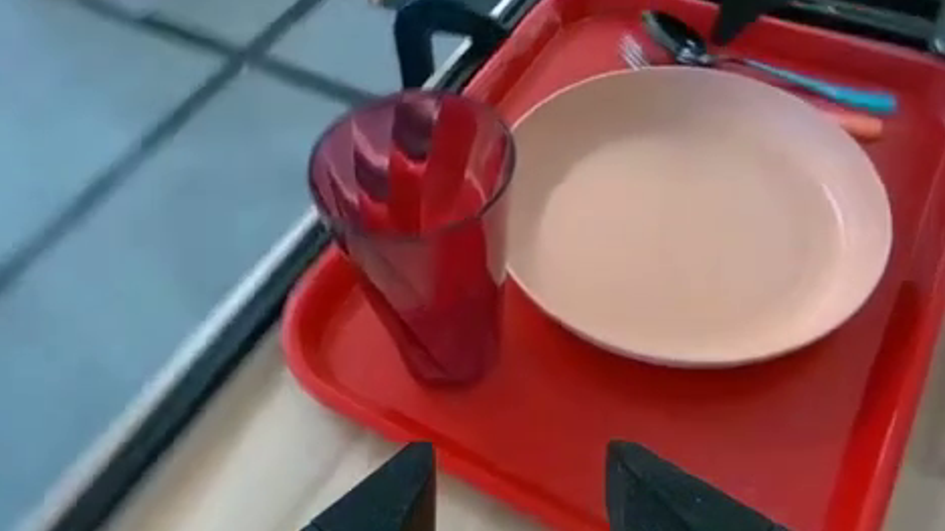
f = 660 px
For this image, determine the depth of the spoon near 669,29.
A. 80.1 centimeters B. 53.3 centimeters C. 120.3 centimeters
B
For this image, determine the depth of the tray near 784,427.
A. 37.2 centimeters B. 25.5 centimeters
A
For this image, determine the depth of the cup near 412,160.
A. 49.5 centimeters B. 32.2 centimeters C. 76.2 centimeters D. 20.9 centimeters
B
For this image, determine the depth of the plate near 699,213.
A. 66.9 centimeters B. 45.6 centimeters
B
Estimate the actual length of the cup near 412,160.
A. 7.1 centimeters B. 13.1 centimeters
B
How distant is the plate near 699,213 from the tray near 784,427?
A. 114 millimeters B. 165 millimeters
B
